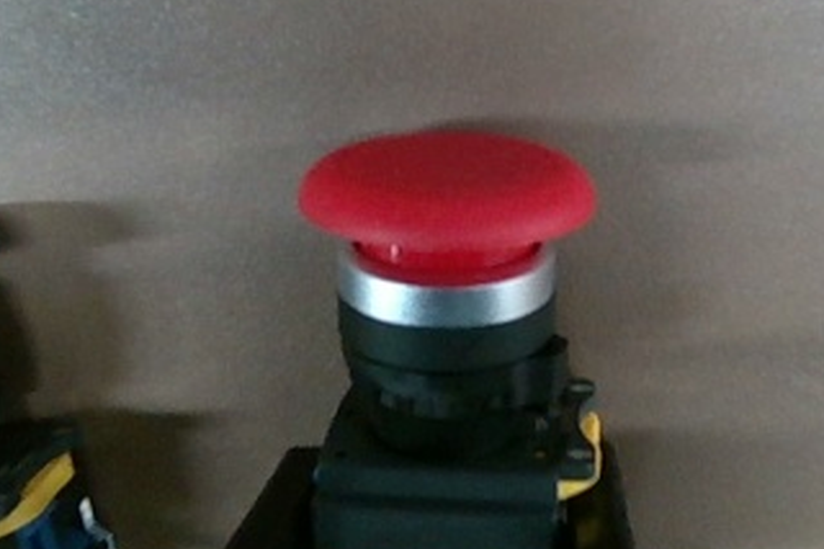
camera-to-red button distance	124 millimetres
the red button long side	39 millimetres
